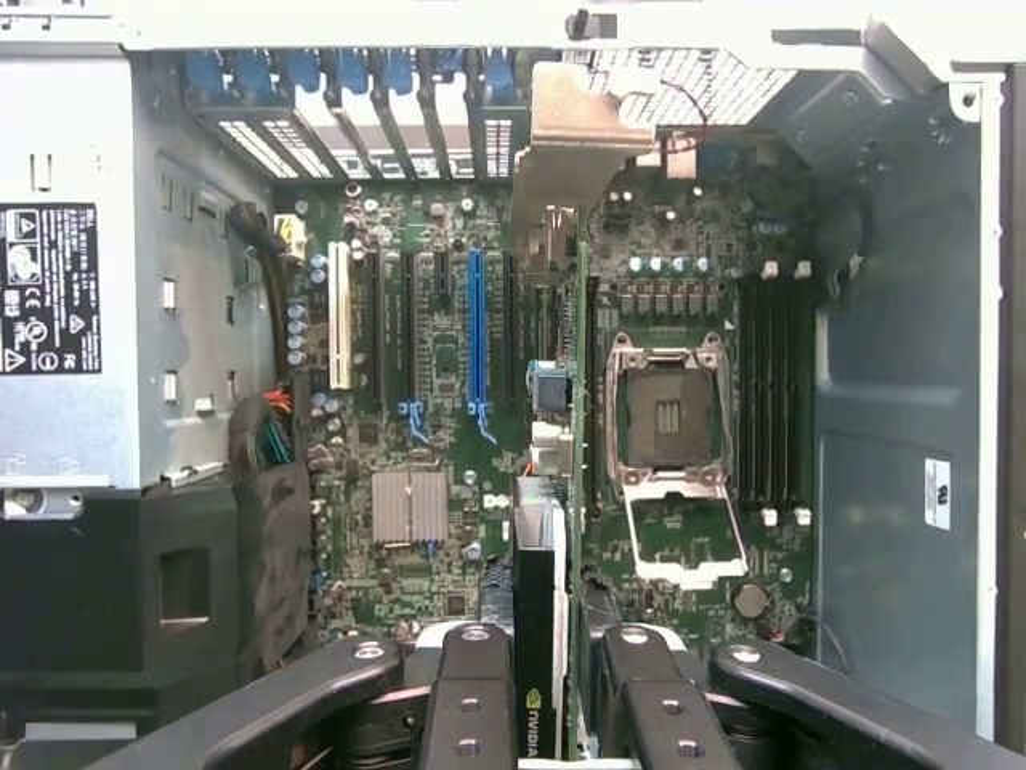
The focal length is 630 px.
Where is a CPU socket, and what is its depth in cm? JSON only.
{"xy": [667, 393], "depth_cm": 38.5}
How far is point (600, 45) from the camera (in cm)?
23.5
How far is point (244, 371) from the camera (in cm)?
33.9
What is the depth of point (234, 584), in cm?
26.9
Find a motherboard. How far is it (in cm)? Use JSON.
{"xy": [436, 345], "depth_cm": 38.4}
